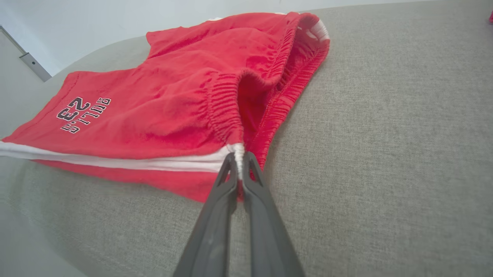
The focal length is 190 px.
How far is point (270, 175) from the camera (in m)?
0.14
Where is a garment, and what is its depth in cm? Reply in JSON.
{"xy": [173, 100], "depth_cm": 14.7}
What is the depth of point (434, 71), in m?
0.16
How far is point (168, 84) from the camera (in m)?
0.19
